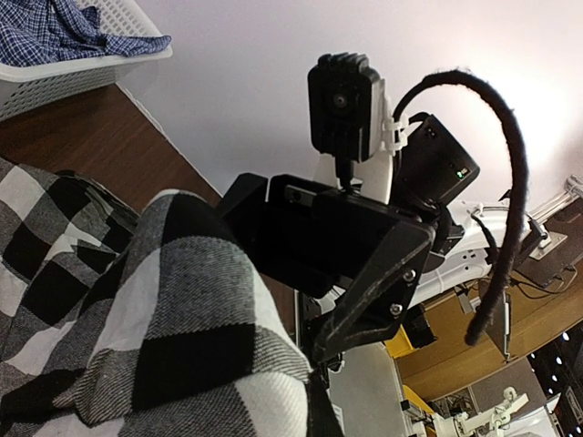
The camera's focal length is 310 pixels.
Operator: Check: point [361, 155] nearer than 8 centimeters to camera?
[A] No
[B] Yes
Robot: [A] No
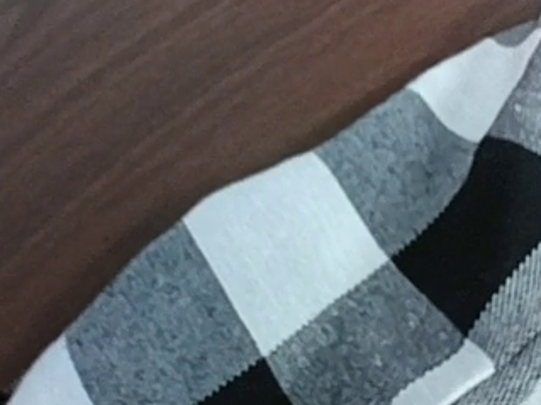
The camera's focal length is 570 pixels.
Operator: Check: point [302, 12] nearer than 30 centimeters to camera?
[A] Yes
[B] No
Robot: [A] Yes
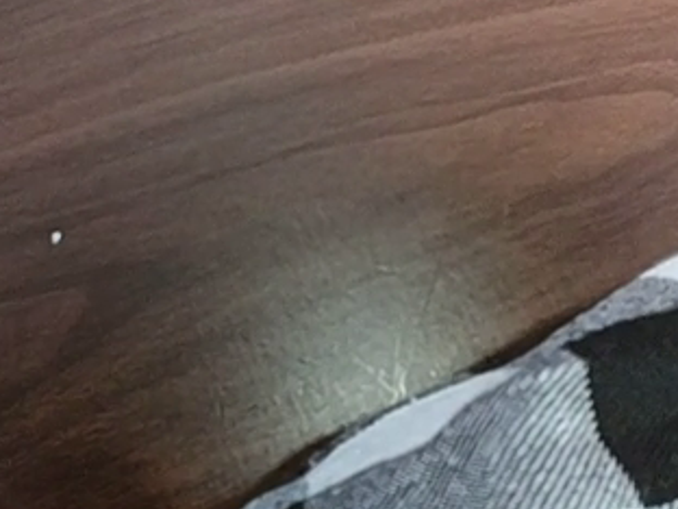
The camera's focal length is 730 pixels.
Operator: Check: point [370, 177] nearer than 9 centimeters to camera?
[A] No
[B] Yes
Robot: [A] No
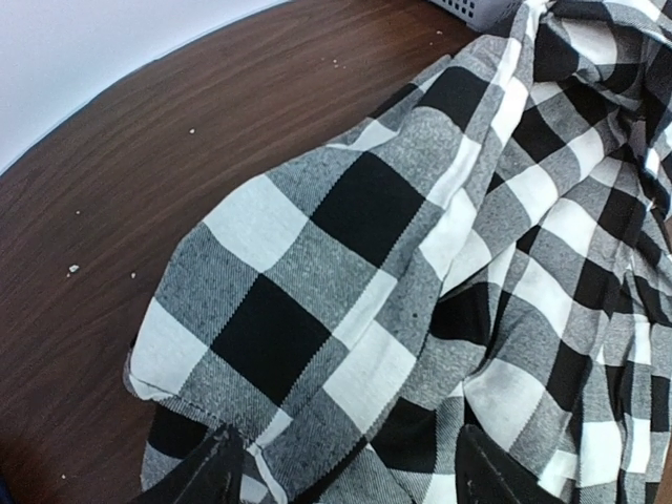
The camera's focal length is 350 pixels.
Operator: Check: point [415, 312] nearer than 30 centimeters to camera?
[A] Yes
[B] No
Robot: [A] Yes
